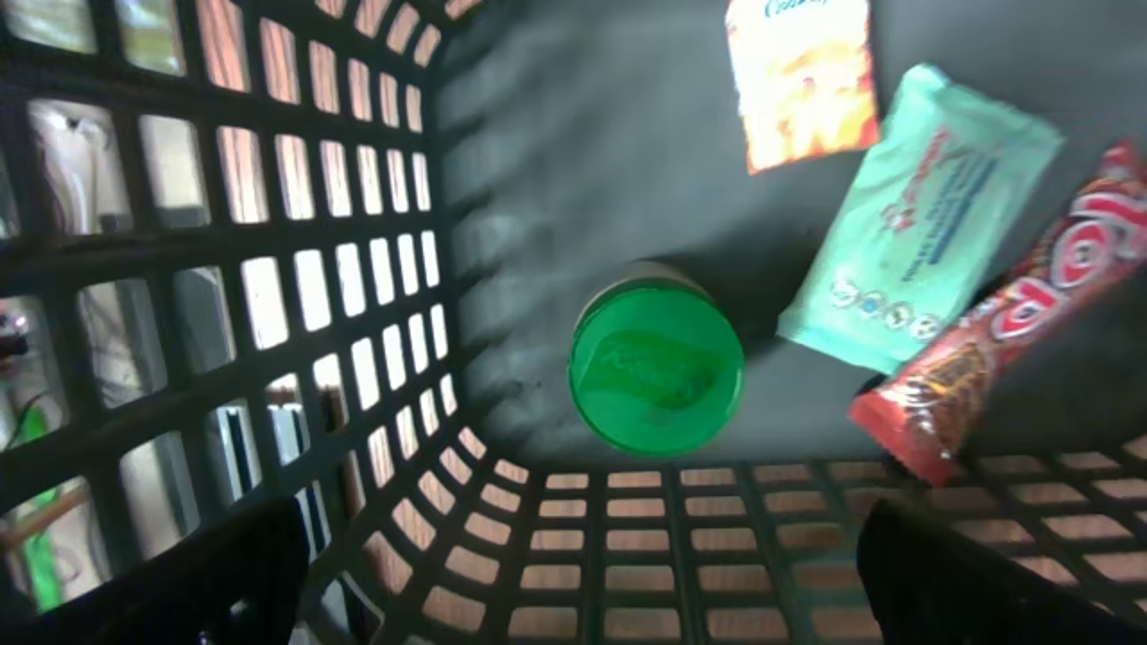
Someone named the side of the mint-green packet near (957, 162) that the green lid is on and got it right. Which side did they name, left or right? left
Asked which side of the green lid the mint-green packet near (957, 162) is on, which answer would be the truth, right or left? right
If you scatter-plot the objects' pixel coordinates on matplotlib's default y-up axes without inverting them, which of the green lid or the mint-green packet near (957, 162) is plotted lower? the mint-green packet
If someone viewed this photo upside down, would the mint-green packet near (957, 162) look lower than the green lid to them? yes
